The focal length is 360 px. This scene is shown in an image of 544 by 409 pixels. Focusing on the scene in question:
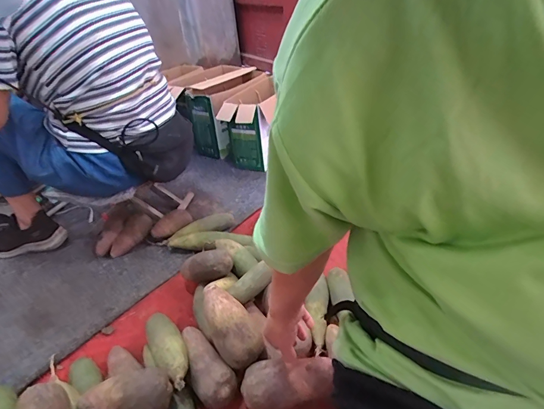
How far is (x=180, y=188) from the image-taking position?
133.2 cm

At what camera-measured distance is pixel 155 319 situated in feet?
2.336

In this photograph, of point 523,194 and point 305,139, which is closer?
point 523,194

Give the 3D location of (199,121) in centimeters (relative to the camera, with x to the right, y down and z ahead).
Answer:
(-30.0, -34.2, 148.1)

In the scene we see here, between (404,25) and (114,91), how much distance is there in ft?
2.584

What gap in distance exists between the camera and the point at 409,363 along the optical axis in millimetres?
279

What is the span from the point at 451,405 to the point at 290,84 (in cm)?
24.3

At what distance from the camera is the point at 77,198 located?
3.182 ft

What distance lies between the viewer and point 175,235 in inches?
40.32

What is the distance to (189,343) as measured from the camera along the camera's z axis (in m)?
0.676

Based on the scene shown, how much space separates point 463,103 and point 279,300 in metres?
0.383

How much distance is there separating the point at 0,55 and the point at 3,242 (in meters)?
0.599

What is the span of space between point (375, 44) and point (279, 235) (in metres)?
0.167

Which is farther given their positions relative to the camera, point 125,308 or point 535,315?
point 125,308

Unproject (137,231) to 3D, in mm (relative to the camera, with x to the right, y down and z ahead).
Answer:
(-389, 77, 1035)

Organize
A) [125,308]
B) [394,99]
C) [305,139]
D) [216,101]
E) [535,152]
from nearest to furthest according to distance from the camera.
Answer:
[535,152]
[394,99]
[305,139]
[125,308]
[216,101]

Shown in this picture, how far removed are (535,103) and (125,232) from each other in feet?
3.411

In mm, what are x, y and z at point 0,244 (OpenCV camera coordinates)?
(-819, 119, 1076)

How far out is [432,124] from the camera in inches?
6.55

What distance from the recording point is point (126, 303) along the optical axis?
2.808ft

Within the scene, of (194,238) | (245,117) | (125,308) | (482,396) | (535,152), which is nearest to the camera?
(535,152)

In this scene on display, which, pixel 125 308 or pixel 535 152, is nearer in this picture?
pixel 535 152

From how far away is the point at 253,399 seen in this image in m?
0.582
